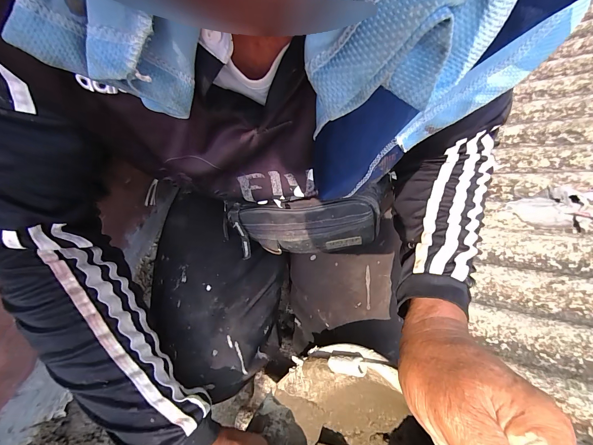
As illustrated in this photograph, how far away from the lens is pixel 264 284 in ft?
1.301

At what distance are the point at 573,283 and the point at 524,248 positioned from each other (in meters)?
0.084

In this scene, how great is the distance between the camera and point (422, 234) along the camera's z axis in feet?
0.934

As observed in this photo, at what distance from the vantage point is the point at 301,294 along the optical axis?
450 millimetres

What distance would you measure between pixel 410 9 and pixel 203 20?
112mm

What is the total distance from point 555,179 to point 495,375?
0.571m

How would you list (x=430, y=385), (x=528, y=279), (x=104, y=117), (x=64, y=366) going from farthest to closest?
(x=528, y=279) > (x=64, y=366) > (x=104, y=117) > (x=430, y=385)

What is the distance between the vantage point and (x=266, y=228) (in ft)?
1.180

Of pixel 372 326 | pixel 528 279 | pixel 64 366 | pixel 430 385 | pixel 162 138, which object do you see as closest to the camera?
pixel 430 385

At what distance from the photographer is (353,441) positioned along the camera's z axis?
0.367 metres

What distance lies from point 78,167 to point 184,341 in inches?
8.08

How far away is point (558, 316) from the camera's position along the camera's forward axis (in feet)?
1.450

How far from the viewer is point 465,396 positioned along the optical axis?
0.164 metres

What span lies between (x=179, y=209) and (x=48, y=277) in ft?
0.675

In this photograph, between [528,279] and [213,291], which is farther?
[528,279]

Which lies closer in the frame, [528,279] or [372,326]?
[372,326]

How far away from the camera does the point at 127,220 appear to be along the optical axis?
49.0 cm

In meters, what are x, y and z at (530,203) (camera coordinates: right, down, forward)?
(0.442, -0.036, 0.558)

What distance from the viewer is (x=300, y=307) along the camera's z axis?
17.67 inches

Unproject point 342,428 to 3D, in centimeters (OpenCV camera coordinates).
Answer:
(5.8, 25.7, 36.7)

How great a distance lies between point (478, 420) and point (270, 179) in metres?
0.233

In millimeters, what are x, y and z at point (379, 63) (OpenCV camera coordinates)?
(30, -57, 106)

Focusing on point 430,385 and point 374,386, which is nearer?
point 430,385
